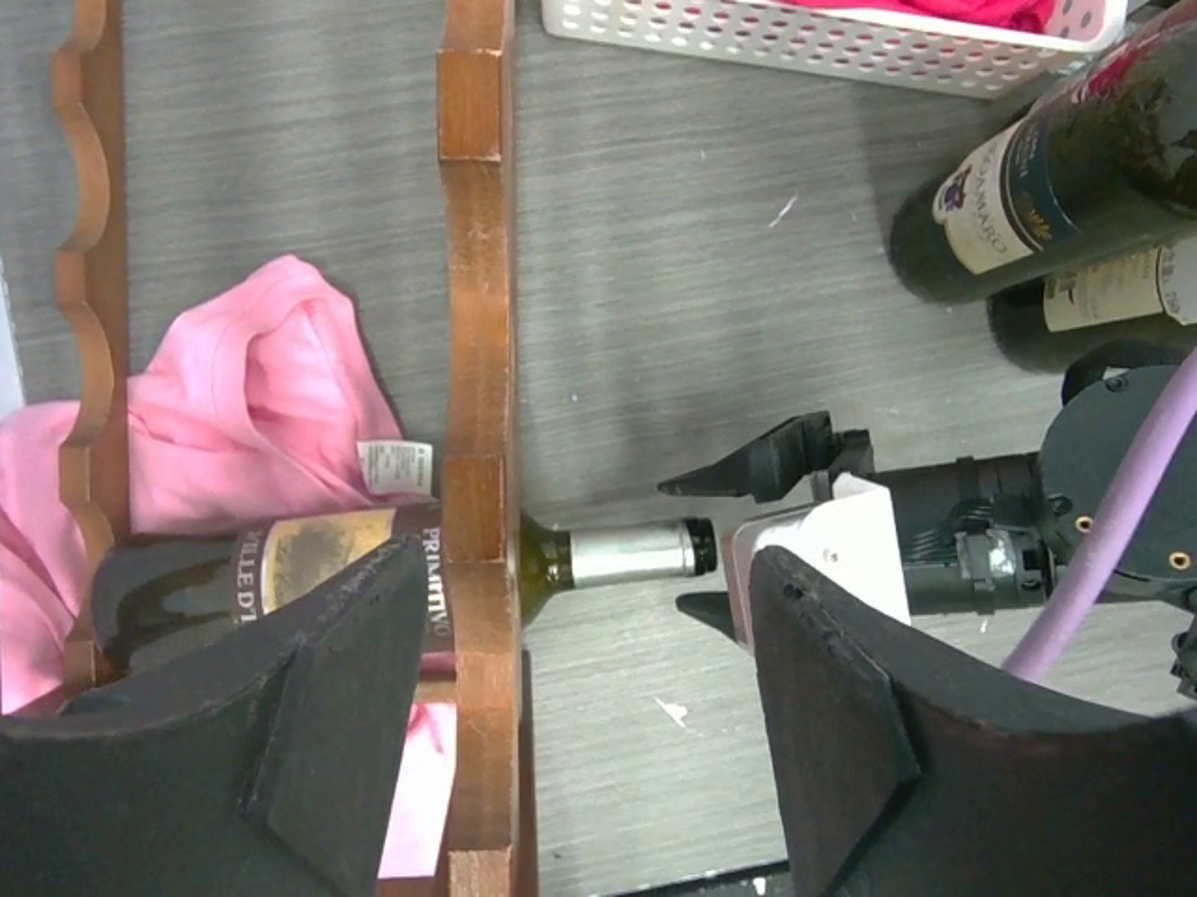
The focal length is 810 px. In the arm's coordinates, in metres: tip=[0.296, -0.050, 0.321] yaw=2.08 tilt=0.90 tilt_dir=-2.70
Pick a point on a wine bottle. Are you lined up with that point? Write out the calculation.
Wine bottle: at (176, 587)
Going straight down, the gripper lands at: (547, 495)
Gap right in the image ≈ -0.168 m
Gap up in the image ≈ -0.038 m
Image right, in the arm's axes = (cos(yaw), sin(yaw)) = (cos(2.08), sin(2.08)) = (-0.487, 0.873)
Image up, in the arm's axes = (-sin(yaw), cos(yaw)) = (-0.873, -0.487)
Move = gap right × image right + gap up × image up = -0.168 × (-0.487, 0.873) + (-0.038) × (-0.873, -0.487) = (0.115, -0.128) m
New position = tip + move = (0.296, -0.050) + (0.115, -0.128) = (0.411, -0.178) m
Length of the move = √(0.115² + (-0.128)²) = 0.172 m
Lined up (within 0.02 m)? 0.172 ≥ 0.02, so no
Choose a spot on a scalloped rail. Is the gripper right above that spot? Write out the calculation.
Scalloped rail: at (88, 60)
Going straight down, the gripper lands at: (547, 495)
Gap right in the image ≈ -0.231 m
Gap up in the image ≈ 0.220 m
Image right, in the arm's axes = (cos(yaw), sin(yaw)) = (cos(2.08), sin(2.08)) = (-0.487, 0.873)
Image up, in the arm's axes = (-sin(yaw), cos(yaw)) = (-0.873, -0.487)
Move = gap right × image right + gap up × image up = -0.231 × (-0.487, 0.873) + 0.220 × (-0.873, -0.487) = (-0.080, -0.309) m
New position = tip + move = (0.296, -0.050) + (-0.080, -0.309) = (0.216, -0.359) m
Length of the move = √((-0.080)² + (-0.309)²) = 0.319 m
Lined up (within 0.02 m)? 0.319 ≥ 0.02, so no
